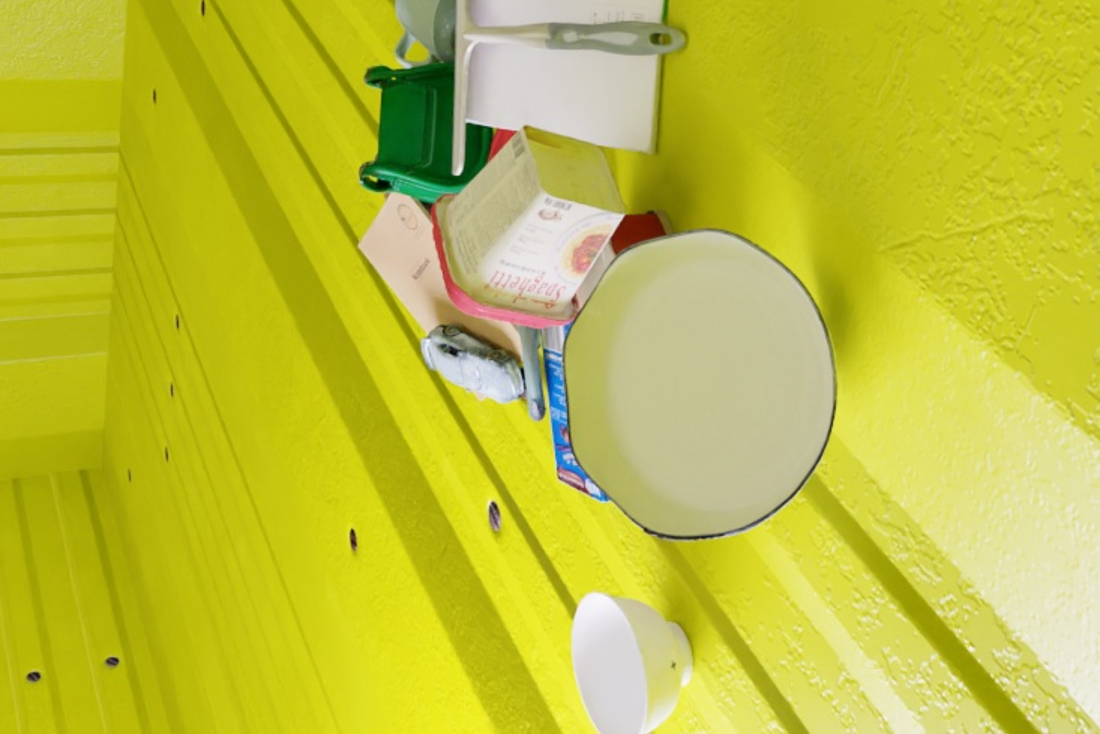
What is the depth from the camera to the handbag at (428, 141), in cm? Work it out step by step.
Edges: (427, 63), (427, 204)
Physical span across the line of sight ≈ 13.0 cm
Span in pixels = 204 - 63 = 141 px
Focal length ≈ 1380 px
Distance = focal length · physical span / span in pixels = 1380 · 13.0 / 141 = 127.2 cm
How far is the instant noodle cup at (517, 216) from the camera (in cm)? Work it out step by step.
Edges: (528, 128), (528, 326)
Physical span across the line of sight ≈ 15.0 cm
Span in pixels = 326 - 128 = 198 px
Distance = focal length · physical span / span in pixels = 1380 · 15.0 / 198 = 104.5 cm
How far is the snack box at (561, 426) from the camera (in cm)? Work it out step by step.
Edges: (548, 329), (584, 495)
Physical span across the line of sight ≈ 14.5 cm
Span in pixels = √((584 - 548)² + (495 - 329)²) = 170 px
Distance = focal length · physical span / span in pixels = 1380 · 14.5 / 170 = 117.7 cm
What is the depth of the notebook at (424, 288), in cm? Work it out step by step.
Edges: (378, 211), (518, 400)
Physical span across the line of sight ≈ 23.3 cm
Span in pixels = √((518 - 378)² + (400 - 211)²) = 235 px
Distance = focal length · physical span / span in pixels = 1380 · 23.3 / 235 = 136.8 cm
